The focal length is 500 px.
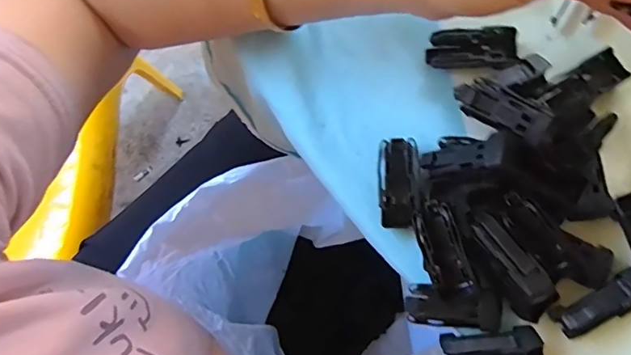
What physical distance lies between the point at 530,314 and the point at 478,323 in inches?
1.01

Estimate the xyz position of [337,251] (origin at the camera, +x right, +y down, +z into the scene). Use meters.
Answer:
(0.030, 0.101, 0.690)

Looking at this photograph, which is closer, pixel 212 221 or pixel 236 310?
pixel 212 221

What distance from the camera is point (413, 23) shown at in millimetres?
275

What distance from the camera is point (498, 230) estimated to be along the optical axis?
0.232 metres

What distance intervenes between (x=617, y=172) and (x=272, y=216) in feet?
0.993

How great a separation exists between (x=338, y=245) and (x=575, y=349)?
0.450m

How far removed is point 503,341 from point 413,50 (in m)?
0.157

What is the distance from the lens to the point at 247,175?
0.428 metres

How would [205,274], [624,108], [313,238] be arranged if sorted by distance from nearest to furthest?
[624,108] < [205,274] < [313,238]

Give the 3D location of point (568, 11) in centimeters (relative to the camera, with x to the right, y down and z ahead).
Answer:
(13.8, -9.1, 26.6)

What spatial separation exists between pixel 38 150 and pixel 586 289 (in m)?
0.268

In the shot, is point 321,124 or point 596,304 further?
point 321,124

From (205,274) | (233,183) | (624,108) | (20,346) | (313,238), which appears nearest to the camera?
(20,346)

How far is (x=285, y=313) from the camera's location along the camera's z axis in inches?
26.78

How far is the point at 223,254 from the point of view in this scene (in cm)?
54.1

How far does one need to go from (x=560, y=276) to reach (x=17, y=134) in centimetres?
25.8

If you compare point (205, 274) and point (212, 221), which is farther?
point (205, 274)

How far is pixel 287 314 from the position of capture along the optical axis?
680 millimetres

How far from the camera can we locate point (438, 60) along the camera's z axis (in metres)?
0.266

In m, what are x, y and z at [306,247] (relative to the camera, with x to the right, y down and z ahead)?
(-0.012, 0.094, 0.682)

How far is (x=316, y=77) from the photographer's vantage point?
27.7 cm

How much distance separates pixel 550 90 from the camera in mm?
264
